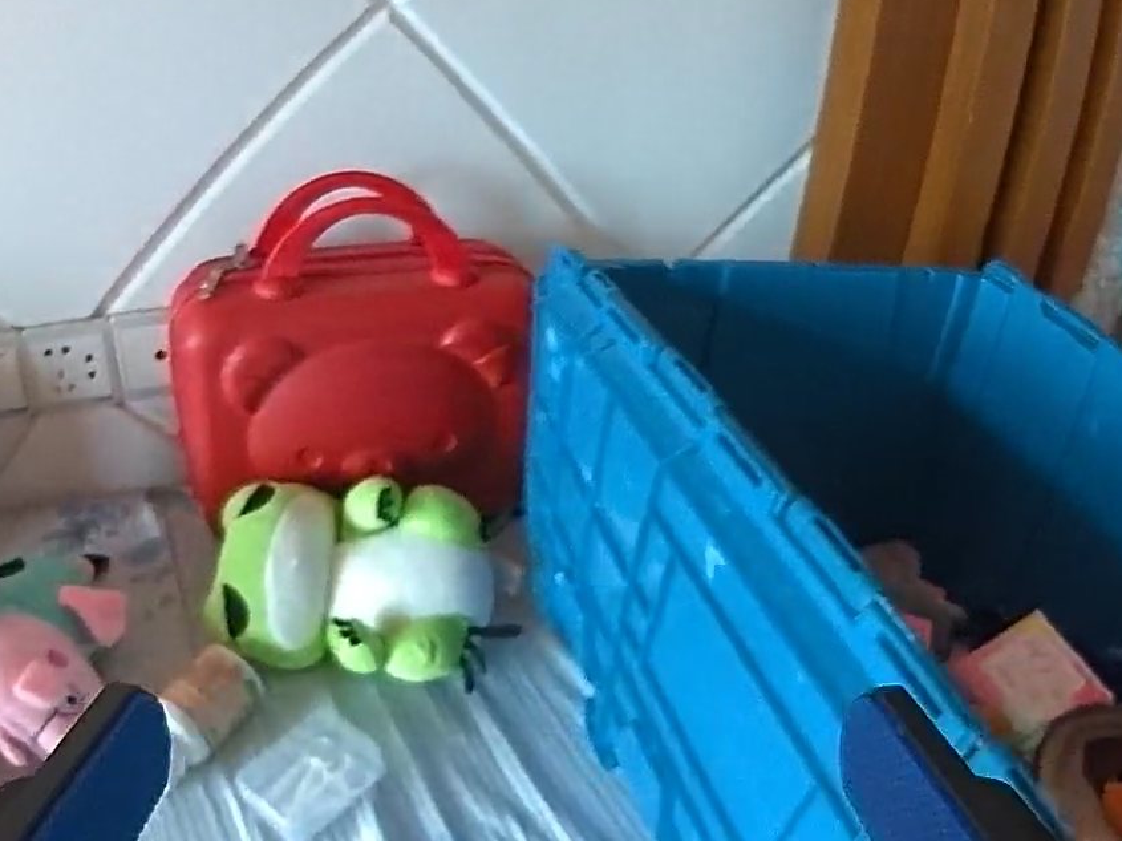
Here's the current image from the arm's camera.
Operator: Figure out whether the blue crate at (x=733, y=428) or the green frog toy at (x=379, y=578) is nearer the camera.
Robot: the blue crate
Operator: In the real world, how long is the green frog toy at (x=379, y=578)?
Robot: around 0.200m
Operator: From this photo, how wide is the green frog toy at (x=379, y=578)?
Robot: around 0.135m
Operator: How far is the blue crate at (x=733, y=428) away from the green frog toy at (x=379, y=578)?
Robot: around 0.314m
